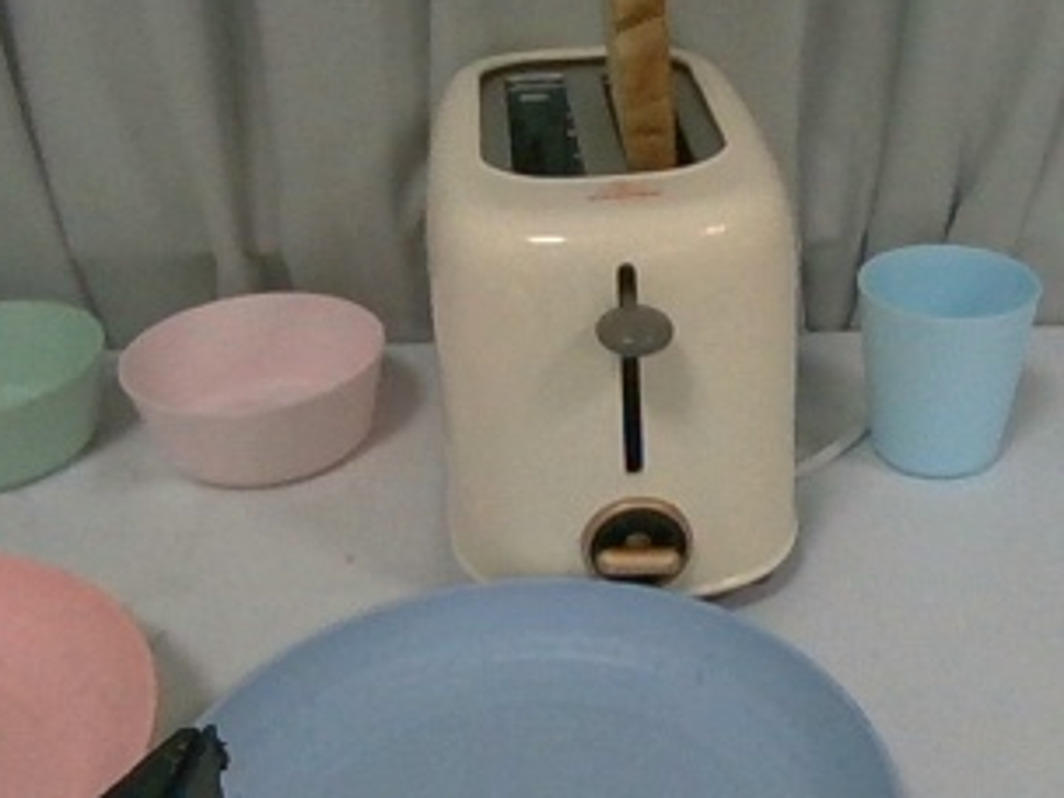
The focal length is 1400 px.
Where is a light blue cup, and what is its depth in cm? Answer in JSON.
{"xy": [960, 372], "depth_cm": 58.1}
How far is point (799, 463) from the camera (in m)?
0.63
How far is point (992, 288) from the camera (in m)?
0.62
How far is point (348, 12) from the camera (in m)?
0.61
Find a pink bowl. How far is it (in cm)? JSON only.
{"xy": [239, 425], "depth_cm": 59.3}
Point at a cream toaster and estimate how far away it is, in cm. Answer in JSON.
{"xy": [617, 320], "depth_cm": 44.5}
